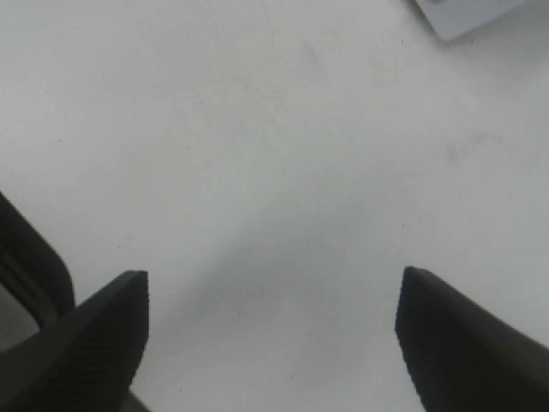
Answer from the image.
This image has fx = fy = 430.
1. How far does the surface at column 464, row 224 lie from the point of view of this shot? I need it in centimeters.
About 34.5 centimeters.
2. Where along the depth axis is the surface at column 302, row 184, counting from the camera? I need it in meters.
Looks like 0.310 meters.
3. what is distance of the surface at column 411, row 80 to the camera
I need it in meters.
0.338 meters or so.
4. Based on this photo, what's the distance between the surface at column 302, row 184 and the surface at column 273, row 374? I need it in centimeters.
My estimate is 13.4 centimeters.
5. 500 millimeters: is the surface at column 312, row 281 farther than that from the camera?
No
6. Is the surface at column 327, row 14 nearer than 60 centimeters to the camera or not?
Yes
